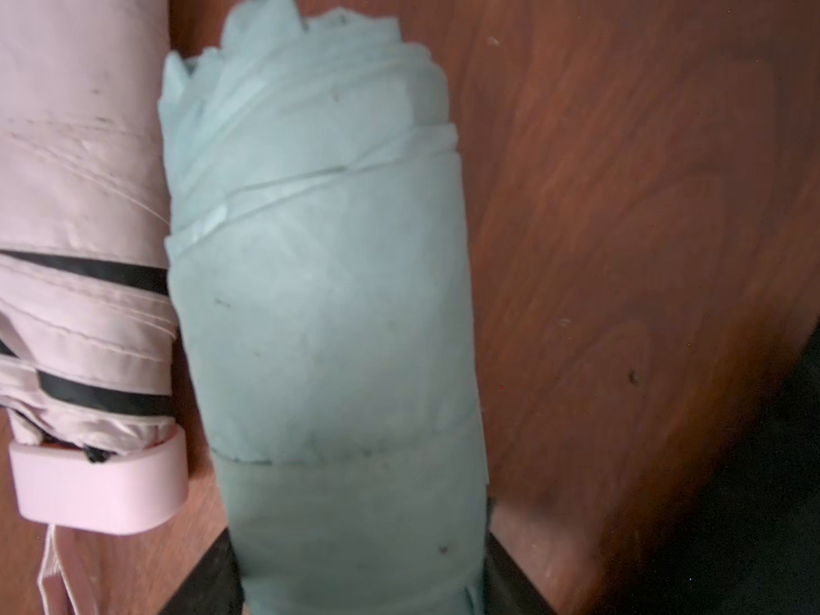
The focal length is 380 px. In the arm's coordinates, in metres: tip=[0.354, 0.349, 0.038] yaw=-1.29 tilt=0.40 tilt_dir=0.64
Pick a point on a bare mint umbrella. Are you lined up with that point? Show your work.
Bare mint umbrella: pixel (321, 293)
Spot straight below the gripper: (379, 497)
Gap right in the picture ≈ -0.005 m
Gap up in the picture ≈ 0.060 m
Picture right, in the arm's axes = (cos(yaw), sin(yaw)) = (cos(-1.29), sin(-1.29)) = (0.277, -0.961)
Picture up, in the arm's axes = (-sin(yaw), cos(yaw)) = (0.961, 0.277)
Move = gap right * picture right + gap up * picture up = -0.005 * (0.277, -0.961) + 0.060 * (0.961, 0.277) = (0.056, 0.021) m
Goal = tip + move = (0.354, 0.349) + (0.056, 0.021) = (0.410, 0.370) m
Length of the move = sqrt(0.056^2 + 0.021^2) = 0.060 m
Lined up (within 0.02 m)? 0.060 >= 0.02, so no
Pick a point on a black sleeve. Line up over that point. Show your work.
Black sleeve: pixel (802, 498)
Spot straight below the gripper: (379, 497)
Gap right in the picture ≈ 0.091 m
Gap up in the picture ≈ 0.021 m
Picture right, in the arm's axes = (cos(yaw), sin(yaw)) = (cos(-1.29), sin(-1.29)) = (0.277, -0.961)
Picture up, in the arm's axes = (-sin(yaw), cos(yaw)) = (0.961, 0.277)
Move = gap right * picture right + gap up * picture up = 0.091 * (0.277, -0.961) + 0.021 * (0.961, 0.277) = (0.045, -0.082) m
Goal = tip + move = (0.354, 0.349) + (0.045, -0.082) = (0.399, 0.267) m
Length of the move = sqrt(0.045^2 + (-0.082)^2) = 0.094 m
Lined up before moving (within 0.02 m)? 0.094 >= 0.02, so no
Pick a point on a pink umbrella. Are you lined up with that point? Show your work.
Pink umbrella: pixel (41, 204)
Spot straight below the gripper: (379, 497)
Gap right in the picture ≈ -0.074 m
Gap up in the picture ≈ 0.079 m
Picture right, in the arm's axes = (cos(yaw), sin(yaw)) = (cos(-1.29), sin(-1.29)) = (0.277, -0.961)
Picture up, in the arm's axes = (-sin(yaw), cos(yaw)) = (0.961, 0.277)
Move = gap right * picture right + gap up * picture up = -0.074 * (0.277, -0.961) + 0.079 * (0.961, 0.277) = (0.055, 0.093) m
Goal = tip + move = (0.354, 0.349) + (0.055, 0.093) = (0.409, 0.442) m
Length of the move = sqrt(0.055^2 + 0.093^2) = 0.108 m
Lined up (within 0.02 m)? 0.108 >= 0.02, so no
